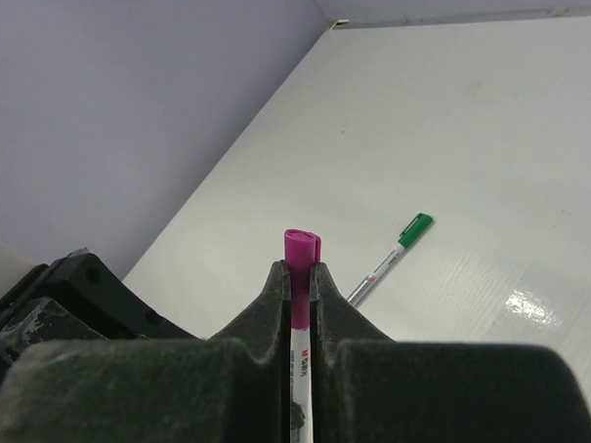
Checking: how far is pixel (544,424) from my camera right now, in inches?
1.2
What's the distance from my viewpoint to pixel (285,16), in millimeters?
723
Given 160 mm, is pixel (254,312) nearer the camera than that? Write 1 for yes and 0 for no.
1
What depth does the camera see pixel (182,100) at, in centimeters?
66.3
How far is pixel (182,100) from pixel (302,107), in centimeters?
20.7
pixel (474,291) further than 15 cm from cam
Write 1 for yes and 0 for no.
1
